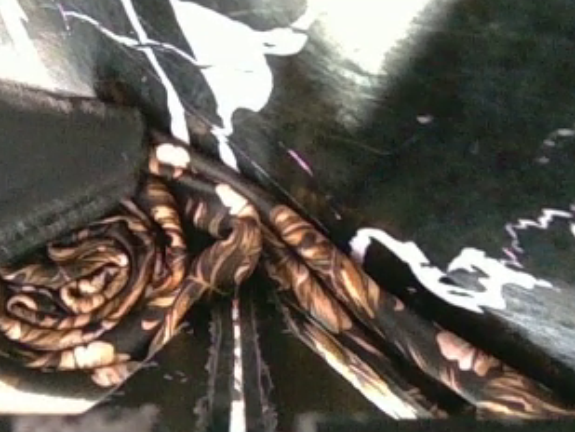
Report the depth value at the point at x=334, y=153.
The point at x=334, y=153 lies at roughly 9cm from the camera.
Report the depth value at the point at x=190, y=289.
The point at x=190, y=289 lies at roughly 13cm from the camera.
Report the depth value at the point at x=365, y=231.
The point at x=365, y=231 lies at roughly 11cm from the camera.
